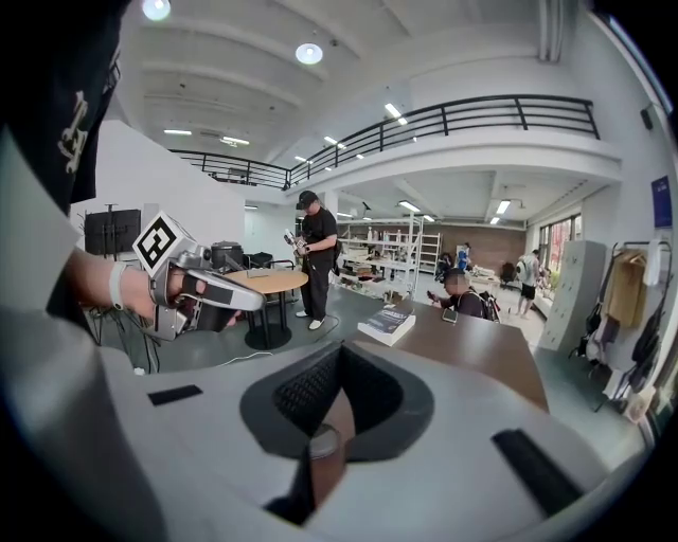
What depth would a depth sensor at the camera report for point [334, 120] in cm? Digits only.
434
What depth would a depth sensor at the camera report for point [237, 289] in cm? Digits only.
18
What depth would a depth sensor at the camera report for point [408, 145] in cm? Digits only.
217
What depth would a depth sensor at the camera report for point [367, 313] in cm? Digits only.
263
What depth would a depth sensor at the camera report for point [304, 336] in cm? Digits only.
189
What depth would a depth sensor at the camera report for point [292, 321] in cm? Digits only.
220
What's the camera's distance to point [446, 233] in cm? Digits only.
565
